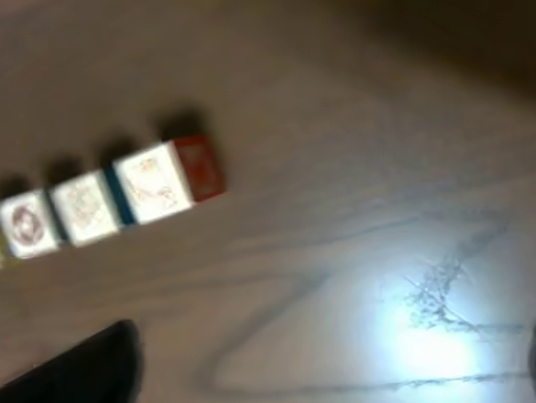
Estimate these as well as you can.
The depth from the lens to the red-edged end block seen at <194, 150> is 19.9 cm.
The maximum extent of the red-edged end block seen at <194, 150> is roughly 2.9 cm.
